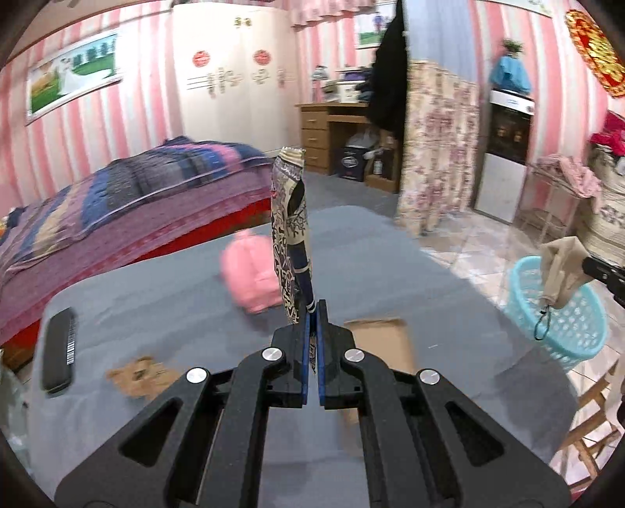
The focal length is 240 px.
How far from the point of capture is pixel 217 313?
0.281 m

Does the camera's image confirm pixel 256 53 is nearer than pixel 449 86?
No

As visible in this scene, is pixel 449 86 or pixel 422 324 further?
pixel 449 86

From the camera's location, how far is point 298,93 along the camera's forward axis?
8.715ft

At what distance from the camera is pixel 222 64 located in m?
1.864

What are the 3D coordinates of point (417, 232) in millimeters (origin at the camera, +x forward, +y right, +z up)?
(1215, 565, 90)

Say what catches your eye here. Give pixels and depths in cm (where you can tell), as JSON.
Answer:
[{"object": "basket", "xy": [563, 324]}, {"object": "patterned snack wrapper", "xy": [290, 235], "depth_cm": 9.4}, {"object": "pouch", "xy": [563, 270]}, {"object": "grey table", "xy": [164, 281], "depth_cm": 32.4}, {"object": "black comb", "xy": [59, 348]}]

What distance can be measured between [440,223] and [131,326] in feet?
5.462

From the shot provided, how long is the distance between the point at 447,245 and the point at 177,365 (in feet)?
4.611

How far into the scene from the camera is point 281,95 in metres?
2.518

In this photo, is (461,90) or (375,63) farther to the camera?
(375,63)

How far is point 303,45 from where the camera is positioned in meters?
2.270

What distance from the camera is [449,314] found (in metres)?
0.261

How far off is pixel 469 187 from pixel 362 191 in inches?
34.77

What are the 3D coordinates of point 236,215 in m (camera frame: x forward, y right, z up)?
(1.203, -0.391, 0.175)

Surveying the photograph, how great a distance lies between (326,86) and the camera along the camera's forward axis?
2.223 m

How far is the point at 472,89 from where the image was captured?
1.008m

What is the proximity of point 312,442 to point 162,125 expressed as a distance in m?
3.156
